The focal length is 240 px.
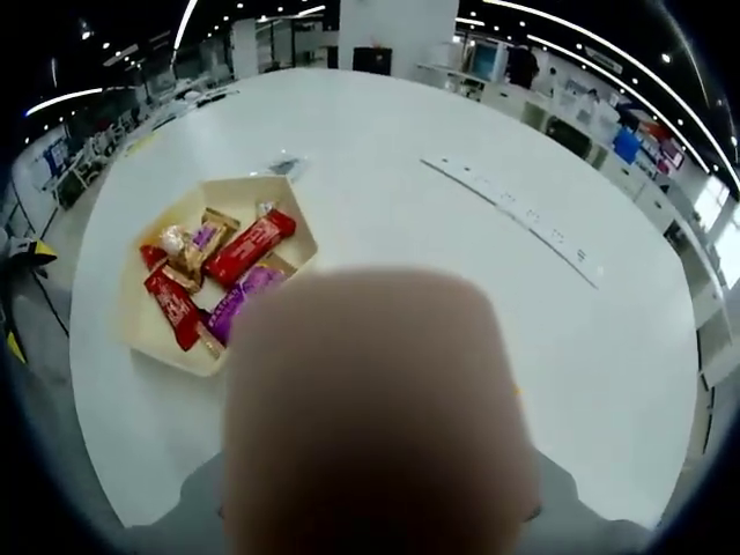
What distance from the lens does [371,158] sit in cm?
31.2

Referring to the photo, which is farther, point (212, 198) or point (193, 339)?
point (212, 198)

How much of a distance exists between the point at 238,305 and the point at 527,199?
0.359 meters

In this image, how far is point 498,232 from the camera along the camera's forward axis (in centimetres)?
24.0

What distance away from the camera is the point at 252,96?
61.1 cm

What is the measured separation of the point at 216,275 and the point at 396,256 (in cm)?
15.0

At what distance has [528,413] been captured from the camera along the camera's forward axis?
0.132 meters

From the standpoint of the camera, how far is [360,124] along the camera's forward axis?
0.398m

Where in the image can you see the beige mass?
(376, 411)

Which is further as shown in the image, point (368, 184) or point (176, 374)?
point (368, 184)

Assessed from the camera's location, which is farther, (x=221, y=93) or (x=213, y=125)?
(x=221, y=93)

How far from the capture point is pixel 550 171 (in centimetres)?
37.3

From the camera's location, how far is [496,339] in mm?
130

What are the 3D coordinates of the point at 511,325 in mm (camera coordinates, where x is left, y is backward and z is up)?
(-111, -176, -43)

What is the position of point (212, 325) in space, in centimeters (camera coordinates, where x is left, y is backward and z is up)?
(11.3, -14.0, -3.7)

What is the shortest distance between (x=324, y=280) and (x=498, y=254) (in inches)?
6.78

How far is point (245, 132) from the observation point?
38.2 centimetres

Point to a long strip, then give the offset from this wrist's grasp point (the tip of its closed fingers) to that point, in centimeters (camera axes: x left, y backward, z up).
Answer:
(515, 214), offset (-16.1, -13.5, 12.7)

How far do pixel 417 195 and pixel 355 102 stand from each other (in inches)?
16.62
